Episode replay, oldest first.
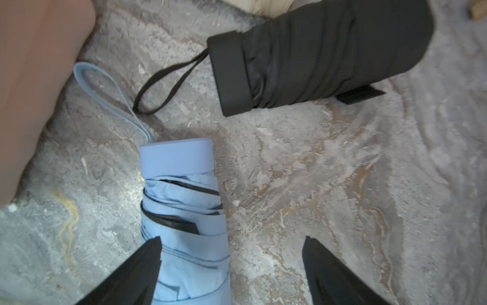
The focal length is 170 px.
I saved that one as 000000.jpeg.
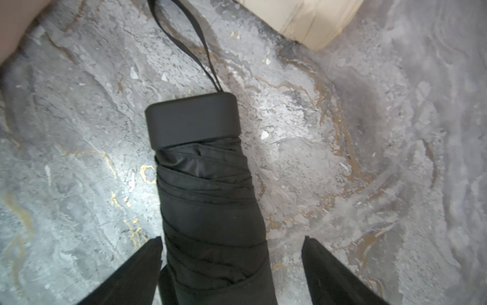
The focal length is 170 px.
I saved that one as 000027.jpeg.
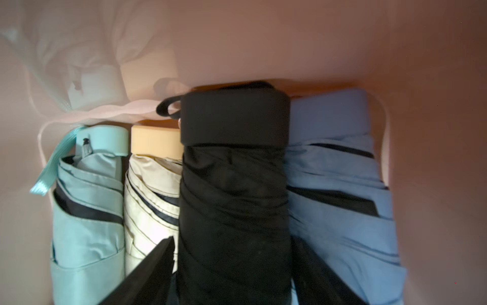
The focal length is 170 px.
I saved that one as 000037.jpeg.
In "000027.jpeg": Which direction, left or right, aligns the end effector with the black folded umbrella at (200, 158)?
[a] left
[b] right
a
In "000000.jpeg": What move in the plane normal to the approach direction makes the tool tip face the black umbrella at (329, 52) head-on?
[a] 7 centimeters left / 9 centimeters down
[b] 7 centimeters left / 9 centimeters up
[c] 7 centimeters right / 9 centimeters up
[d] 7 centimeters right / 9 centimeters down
c
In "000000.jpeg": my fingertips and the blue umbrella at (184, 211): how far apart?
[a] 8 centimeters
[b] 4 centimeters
b
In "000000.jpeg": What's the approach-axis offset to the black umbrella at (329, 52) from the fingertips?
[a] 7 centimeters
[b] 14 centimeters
a
